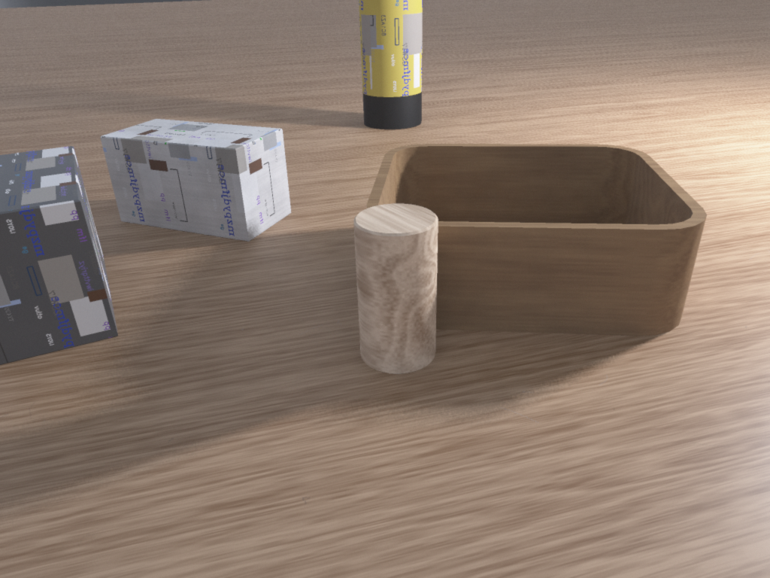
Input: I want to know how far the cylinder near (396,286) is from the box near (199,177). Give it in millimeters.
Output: About 233 millimeters.
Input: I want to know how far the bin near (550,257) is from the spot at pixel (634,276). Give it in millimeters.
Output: About 45 millimeters.
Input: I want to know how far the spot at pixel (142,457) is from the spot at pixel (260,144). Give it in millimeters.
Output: About 263 millimeters.
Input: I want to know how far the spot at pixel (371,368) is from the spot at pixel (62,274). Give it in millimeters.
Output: About 169 millimeters.
